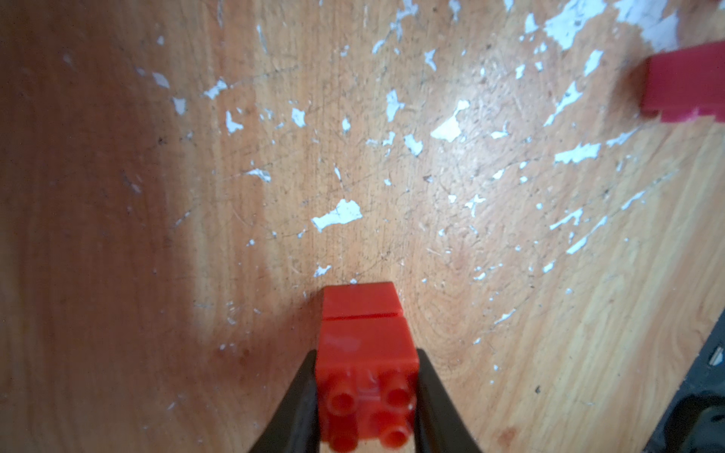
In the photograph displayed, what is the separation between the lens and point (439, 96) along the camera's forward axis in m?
0.094

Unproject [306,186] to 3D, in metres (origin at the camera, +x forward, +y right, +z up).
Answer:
(0.097, -0.023, 0.012)

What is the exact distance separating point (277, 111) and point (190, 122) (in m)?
0.029

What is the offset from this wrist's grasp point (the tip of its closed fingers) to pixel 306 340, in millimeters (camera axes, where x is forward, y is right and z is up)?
(23, -28, -2)

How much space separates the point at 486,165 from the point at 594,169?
51mm

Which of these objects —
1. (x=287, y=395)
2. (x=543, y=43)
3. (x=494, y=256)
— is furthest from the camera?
(x=494, y=256)

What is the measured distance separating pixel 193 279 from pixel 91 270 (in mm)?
36

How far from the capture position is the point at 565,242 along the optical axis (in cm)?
12.0

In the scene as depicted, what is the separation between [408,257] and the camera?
0.112 m

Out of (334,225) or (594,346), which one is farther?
(594,346)

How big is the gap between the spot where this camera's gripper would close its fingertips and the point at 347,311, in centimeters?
1.9

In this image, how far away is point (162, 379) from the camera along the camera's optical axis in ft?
0.378

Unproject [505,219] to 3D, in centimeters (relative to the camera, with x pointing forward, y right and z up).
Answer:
(11.3, 6.1, 0.0)

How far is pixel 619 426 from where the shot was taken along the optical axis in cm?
17.1

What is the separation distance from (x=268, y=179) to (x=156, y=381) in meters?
0.104

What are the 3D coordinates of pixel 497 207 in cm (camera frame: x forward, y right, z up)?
(11.0, 5.7, 0.5)

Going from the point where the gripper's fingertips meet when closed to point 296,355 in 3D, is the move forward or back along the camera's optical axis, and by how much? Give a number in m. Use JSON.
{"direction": "forward", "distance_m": 0.025}

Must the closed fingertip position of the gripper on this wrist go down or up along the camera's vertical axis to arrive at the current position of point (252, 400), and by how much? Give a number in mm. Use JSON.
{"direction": "down", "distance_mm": 33}

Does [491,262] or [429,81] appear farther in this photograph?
[491,262]

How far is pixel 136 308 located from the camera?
10.4 centimetres

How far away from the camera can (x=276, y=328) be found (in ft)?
0.376

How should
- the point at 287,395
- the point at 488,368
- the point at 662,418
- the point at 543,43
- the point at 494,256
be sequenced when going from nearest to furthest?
the point at 287,395
the point at 543,43
the point at 494,256
the point at 488,368
the point at 662,418

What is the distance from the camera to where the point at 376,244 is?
0.108m

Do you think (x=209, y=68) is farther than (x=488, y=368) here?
No

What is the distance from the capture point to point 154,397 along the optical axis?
117 mm

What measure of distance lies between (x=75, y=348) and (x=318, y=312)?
0.330 feet

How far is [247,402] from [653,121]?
22.0cm
